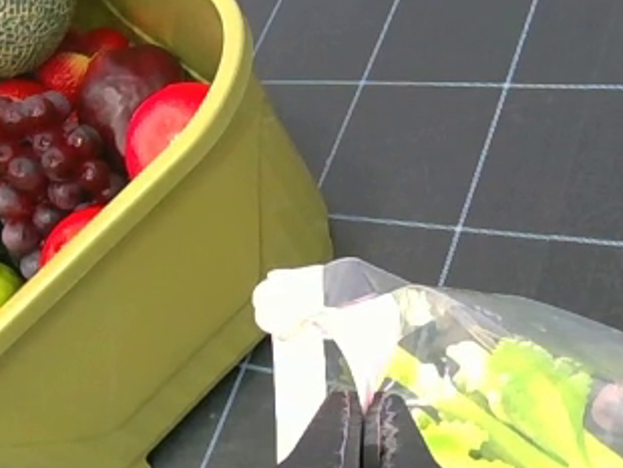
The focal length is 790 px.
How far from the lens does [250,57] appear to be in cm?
35.6

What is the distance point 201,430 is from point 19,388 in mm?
136

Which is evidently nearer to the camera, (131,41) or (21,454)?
(21,454)

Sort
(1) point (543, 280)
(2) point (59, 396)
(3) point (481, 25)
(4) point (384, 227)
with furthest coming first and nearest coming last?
1. (3) point (481, 25)
2. (4) point (384, 227)
3. (1) point (543, 280)
4. (2) point (59, 396)

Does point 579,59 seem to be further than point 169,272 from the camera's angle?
Yes

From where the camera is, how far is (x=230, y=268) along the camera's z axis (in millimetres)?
389

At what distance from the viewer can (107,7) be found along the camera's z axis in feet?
1.944

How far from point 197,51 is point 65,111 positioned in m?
0.092

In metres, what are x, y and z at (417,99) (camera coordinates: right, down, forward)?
(0.070, -0.087, 0.525)

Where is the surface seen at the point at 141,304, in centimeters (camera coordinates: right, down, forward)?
(-7.6, 3.3, 36.3)

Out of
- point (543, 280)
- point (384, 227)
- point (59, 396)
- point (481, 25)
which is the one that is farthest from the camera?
point (481, 25)

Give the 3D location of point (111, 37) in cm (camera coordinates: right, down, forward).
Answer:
(-14.1, -13.8, 59.3)

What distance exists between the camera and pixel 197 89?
1.528ft

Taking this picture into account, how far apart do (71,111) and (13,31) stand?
0.056 m

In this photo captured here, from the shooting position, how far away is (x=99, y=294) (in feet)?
1.123

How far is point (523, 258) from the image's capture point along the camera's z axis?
428 millimetres

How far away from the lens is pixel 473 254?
0.443 meters

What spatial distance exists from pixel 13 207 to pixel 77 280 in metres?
0.177

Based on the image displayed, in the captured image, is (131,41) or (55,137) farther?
(131,41)

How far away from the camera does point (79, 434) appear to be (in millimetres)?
387

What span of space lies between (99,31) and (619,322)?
16.51 inches

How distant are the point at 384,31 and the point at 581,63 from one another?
5.85 inches

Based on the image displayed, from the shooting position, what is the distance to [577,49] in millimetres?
492
